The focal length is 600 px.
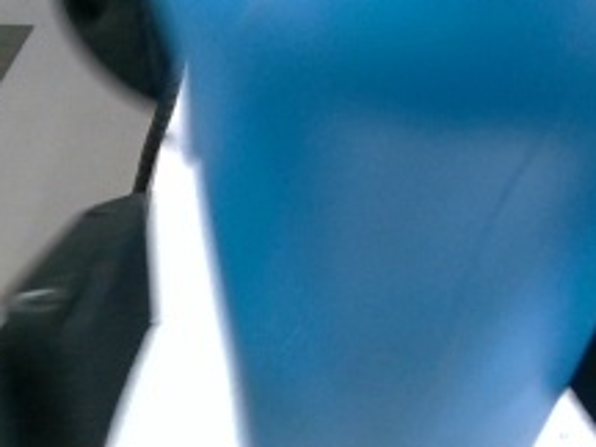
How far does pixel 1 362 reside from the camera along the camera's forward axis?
68mm

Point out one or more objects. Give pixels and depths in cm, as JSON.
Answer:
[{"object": "bottle", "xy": [415, 213], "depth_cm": 6.3}]

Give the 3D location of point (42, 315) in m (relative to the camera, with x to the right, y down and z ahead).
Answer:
(-0.030, 0.011, 0.070)

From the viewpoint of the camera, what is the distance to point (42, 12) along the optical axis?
5.569 feet

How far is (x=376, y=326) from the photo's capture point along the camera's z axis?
0.074 m

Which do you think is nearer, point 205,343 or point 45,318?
point 45,318

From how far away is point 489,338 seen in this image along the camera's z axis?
0.251ft

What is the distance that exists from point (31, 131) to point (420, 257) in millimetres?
1466

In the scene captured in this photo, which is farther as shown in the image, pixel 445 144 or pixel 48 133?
pixel 48 133

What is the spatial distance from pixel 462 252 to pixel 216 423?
9.15 inches

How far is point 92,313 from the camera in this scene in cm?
7.3

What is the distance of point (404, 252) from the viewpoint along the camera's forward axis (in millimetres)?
66

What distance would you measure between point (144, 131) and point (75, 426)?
136.7cm

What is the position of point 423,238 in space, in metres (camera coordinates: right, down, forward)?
(0.013, 0.002, 0.065)

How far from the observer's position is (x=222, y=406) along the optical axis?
0.918 feet

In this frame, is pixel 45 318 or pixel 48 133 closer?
pixel 45 318

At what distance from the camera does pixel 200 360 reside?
0.294m

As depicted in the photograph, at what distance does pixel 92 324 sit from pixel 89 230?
0.076 ft
